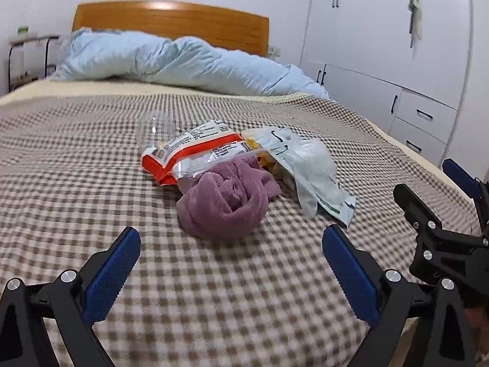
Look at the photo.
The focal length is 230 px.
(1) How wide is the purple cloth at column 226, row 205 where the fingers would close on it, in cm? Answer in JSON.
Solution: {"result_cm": 6.2}
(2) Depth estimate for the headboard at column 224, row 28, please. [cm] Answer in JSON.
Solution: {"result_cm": 174.3}
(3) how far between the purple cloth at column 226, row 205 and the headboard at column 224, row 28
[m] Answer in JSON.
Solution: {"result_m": 1.989}
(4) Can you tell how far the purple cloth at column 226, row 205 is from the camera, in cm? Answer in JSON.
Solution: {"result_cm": 17.4}
